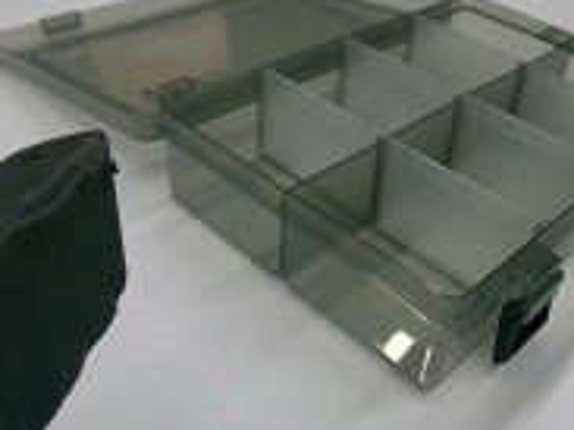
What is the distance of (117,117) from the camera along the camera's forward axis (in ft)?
0.925

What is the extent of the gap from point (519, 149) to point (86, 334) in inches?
7.87

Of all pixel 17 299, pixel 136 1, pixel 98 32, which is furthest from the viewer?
pixel 136 1

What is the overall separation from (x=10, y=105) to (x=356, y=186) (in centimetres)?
16.9

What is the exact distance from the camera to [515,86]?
290 mm

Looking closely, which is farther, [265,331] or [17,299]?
[265,331]

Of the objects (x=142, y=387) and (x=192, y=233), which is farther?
(x=192, y=233)

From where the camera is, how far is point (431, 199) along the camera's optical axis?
0.754 feet

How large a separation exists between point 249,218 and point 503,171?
103mm

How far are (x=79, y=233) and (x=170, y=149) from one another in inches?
6.38

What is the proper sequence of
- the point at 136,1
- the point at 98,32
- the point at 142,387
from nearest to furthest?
1. the point at 142,387
2. the point at 98,32
3. the point at 136,1

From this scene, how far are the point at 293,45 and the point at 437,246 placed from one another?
0.602 feet

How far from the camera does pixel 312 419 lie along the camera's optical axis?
7.68 inches

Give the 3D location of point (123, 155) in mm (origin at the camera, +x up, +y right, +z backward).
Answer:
(25, -66, -289)

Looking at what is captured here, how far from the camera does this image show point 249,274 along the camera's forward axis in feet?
0.782

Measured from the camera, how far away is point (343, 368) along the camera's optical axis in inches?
8.23

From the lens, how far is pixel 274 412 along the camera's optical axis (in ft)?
0.643

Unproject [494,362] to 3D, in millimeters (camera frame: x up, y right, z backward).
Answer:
(-45, 64, -205)

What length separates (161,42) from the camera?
0.368 meters

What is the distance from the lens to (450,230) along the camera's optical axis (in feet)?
0.753

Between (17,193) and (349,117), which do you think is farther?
(349,117)

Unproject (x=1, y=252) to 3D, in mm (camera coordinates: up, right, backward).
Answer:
(-4, -29, -75)

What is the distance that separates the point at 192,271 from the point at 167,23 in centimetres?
19.6
